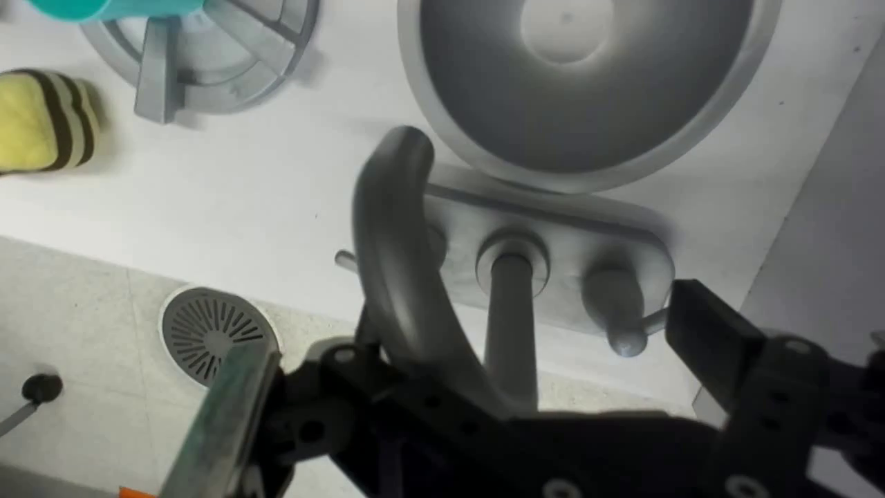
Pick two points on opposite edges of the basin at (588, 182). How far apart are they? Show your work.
True span ≈ 15.6 cm
Edge pixels: (414, 97), (740, 97)
Apparent span = 740 − 414 = 326 px
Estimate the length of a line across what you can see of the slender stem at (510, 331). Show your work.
True span ≈ 1.9 cm
Edge pixels: (487, 333), (534, 331)
Apparent span = √((534 − 487)² + (333 − 331)²) = 47 px
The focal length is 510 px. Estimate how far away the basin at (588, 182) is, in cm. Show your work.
Depth = focal length × true span ÷ apparent span = 510 × 15.6 ÷ 326 = 24.4 cm
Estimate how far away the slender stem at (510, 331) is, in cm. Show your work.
Depth = focal length × true span ÷ apparent span = 510 × 1.9 ÷ 47 = 20.6 cm
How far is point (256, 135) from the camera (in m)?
0.300
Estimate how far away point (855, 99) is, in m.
0.224
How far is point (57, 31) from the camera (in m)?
0.293
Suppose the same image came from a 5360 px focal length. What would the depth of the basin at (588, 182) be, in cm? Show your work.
Depth = focal length × true span ÷ apparent span = 5360 × 15.6 ÷ 326 = 256.5 cm
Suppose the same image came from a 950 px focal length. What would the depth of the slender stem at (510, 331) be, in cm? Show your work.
Depth = focal length × true span ÷ apparent span = 950 × 1.9 ÷ 47 = 38.4 cm
